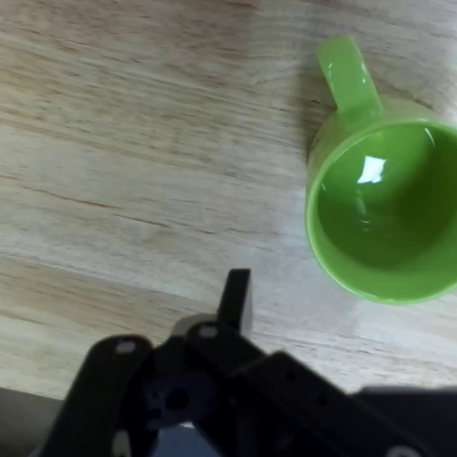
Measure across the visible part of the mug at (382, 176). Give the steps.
Real size ≈ 7.7 cm
Edges: (316, 257), (431, 117)
Size in pixels = √((431 - 316)² + (257 - 117)²) = 181 px
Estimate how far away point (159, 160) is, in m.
0.295
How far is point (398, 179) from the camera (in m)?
0.284
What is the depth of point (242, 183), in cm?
29.8
